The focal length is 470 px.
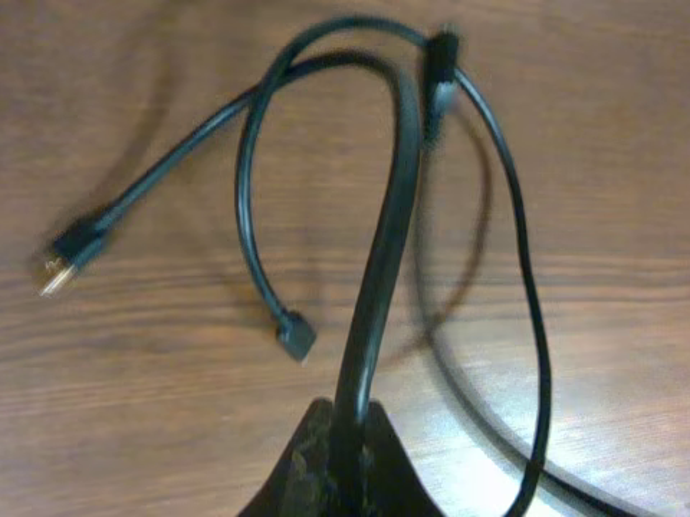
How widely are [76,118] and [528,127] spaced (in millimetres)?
233

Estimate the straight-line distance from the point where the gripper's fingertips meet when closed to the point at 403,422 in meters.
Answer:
0.155

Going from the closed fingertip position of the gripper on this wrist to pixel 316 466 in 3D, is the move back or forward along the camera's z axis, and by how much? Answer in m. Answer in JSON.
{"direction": "back", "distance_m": 0.029}

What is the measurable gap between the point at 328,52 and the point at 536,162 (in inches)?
5.33

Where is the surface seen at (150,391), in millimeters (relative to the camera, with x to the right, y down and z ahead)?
(-84, 57, 202)

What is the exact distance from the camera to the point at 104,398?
0.197 m

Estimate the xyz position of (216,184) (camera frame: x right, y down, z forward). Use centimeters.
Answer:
(-5.9, -3.4, 21.5)

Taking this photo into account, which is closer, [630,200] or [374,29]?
[374,29]

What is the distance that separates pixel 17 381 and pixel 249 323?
3.67 inches

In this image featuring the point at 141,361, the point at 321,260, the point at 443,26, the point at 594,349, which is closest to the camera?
the point at 141,361

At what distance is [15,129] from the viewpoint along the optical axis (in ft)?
0.627

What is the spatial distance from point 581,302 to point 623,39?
0.574 feet

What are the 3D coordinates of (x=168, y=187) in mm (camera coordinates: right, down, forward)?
(-78, -31, 208)

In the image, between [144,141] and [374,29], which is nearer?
[144,141]

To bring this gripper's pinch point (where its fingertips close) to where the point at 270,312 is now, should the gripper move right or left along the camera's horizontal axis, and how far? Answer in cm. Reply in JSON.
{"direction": "left", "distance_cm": 3.5}

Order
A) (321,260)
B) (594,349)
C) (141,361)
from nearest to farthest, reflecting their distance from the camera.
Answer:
(141,361)
(321,260)
(594,349)

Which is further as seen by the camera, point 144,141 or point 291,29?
point 291,29

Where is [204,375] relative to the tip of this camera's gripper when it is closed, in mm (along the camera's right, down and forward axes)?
(-64, 19, 114)

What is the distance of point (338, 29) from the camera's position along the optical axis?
0.773ft

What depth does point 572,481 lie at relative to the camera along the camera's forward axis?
27.0 cm

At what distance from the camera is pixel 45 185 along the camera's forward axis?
194 millimetres

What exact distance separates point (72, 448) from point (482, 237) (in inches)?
8.59

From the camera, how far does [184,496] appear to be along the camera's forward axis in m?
0.205

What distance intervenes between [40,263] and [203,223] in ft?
0.217

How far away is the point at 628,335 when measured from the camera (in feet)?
0.944

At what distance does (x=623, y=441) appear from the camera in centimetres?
28.3

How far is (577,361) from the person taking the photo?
10.81 inches
